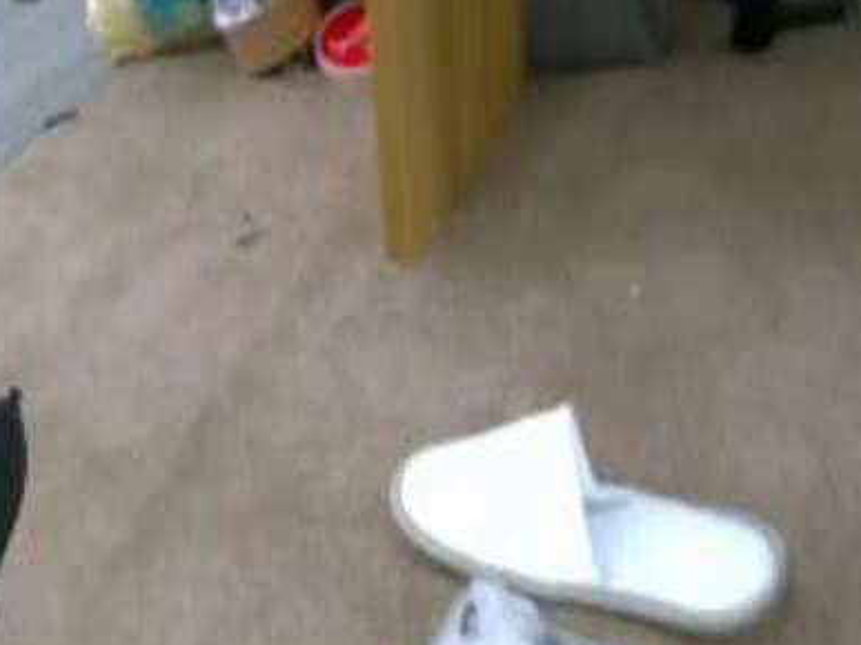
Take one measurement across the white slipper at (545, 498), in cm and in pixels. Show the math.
Actual span ≈ 26.0 cm
Edge pixels: (409, 456), (783, 573)
Apparent span = sqrt((783 - 409)^2 + (573 - 456)^2) = 392 px
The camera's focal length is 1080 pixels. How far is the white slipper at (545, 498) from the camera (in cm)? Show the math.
Depth = focal length * actual span / apparent span = 1080 * 26.0 / 392 = 71.6 cm
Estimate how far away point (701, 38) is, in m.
1.333
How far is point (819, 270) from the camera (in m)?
0.939
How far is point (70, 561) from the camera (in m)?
0.793
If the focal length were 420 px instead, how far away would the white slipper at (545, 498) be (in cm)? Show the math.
Depth = focal length * actual span / apparent span = 420 * 26.0 / 392 = 27.9 cm
